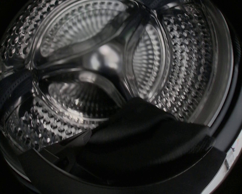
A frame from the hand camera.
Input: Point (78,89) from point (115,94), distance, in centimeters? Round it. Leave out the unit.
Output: 11
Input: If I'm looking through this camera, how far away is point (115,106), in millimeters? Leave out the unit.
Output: 231
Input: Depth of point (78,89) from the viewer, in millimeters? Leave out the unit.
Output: 176
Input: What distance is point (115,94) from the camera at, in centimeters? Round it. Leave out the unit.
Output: 21
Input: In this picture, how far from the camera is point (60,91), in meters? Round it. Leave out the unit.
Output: 0.16
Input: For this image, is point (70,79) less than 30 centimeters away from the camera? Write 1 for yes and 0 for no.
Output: 1
